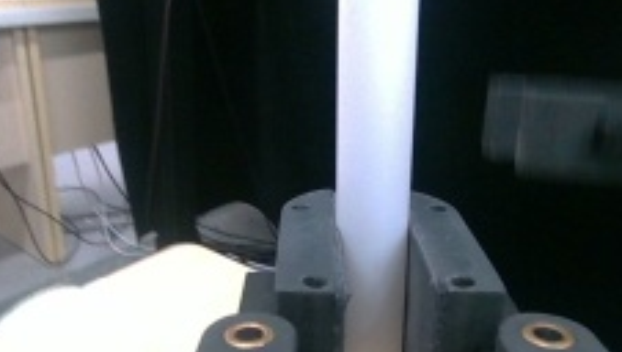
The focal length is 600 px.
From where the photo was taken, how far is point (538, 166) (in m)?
0.167

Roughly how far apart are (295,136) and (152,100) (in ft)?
1.095

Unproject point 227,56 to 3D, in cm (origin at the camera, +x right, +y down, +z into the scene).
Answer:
(-19.3, -27.3, 138.8)

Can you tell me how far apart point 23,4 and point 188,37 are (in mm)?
376

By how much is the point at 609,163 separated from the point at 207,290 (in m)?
0.433

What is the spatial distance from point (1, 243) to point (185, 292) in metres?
1.344

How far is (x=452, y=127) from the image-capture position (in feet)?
3.411

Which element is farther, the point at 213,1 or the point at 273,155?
the point at 273,155

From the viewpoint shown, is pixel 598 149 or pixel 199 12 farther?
pixel 199 12

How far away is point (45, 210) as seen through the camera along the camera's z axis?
4.907 feet

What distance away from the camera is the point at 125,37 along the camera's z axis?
129.7cm

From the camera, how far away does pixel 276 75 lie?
1388 millimetres

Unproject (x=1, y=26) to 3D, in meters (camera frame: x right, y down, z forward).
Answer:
(-0.671, -0.324, 1.301)

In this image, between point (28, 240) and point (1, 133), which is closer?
point (1, 133)

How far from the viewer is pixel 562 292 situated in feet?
3.115

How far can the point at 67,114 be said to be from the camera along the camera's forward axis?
149.0cm

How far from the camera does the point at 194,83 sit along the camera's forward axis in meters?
1.376

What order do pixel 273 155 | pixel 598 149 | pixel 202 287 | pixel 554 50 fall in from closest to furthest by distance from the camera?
pixel 598 149
pixel 202 287
pixel 554 50
pixel 273 155

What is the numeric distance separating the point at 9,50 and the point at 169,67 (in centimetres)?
37.0

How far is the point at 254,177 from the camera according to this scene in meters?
1.539

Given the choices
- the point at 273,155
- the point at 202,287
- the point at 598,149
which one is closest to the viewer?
the point at 598,149

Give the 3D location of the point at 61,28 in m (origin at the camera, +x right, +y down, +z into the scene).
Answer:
(-0.589, -0.347, 1.423)

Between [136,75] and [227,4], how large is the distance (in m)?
0.257
